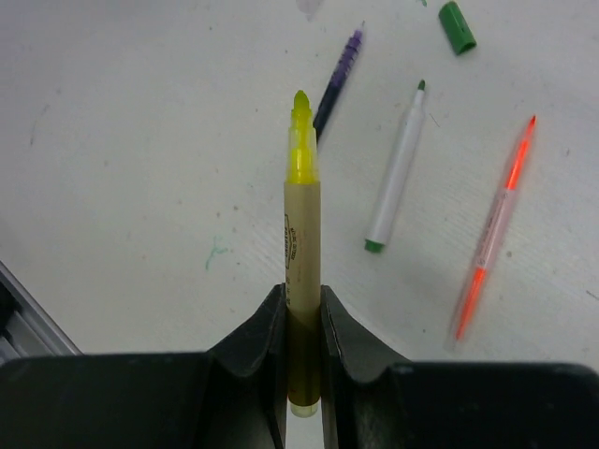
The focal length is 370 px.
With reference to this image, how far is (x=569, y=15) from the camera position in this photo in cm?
20.9

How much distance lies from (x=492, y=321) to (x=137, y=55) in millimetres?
338

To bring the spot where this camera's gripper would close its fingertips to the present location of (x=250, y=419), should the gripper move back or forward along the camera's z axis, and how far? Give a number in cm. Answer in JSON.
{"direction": "back", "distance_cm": 9.5}

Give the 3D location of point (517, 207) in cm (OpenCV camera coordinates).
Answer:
(12.3, -1.4, 21.4)

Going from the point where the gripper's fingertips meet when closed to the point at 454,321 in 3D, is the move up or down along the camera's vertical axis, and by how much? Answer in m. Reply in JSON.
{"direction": "down", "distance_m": 0.037}

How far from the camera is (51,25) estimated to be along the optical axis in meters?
0.34

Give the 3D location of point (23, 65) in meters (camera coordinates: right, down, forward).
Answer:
(-0.275, -0.161, 0.354)

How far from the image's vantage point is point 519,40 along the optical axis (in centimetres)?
21.7

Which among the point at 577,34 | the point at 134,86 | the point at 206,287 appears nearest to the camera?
the point at 577,34

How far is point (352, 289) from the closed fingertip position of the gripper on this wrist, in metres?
0.10

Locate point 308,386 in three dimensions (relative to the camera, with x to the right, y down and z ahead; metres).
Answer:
(0.000, 0.051, 0.119)

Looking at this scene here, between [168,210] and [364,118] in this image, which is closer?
[364,118]

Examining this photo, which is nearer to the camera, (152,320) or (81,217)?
(152,320)

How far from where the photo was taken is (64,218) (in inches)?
13.00

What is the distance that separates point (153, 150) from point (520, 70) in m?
0.27

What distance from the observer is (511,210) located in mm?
212

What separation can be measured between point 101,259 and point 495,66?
0.33 m

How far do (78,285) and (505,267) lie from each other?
338 millimetres

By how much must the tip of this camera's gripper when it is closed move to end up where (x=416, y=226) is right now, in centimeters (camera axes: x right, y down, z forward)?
(7.0, -2.0, 8.3)

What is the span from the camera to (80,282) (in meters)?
0.32

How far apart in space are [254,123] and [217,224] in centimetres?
8.1

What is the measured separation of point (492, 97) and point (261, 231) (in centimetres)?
17.2

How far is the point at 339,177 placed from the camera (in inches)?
9.81

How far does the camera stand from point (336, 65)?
0.25 m

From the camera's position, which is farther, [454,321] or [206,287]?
[206,287]

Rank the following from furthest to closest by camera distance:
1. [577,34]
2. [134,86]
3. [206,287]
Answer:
[134,86] > [206,287] > [577,34]

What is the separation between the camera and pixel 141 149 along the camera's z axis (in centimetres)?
30.4
